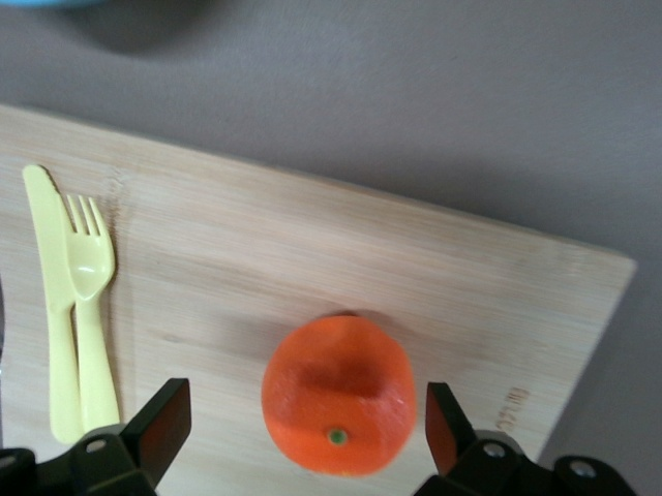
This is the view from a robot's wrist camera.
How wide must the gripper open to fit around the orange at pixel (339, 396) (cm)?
I'd say 7.0 cm.
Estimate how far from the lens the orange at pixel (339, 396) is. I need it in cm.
Roughly 17.0 cm.
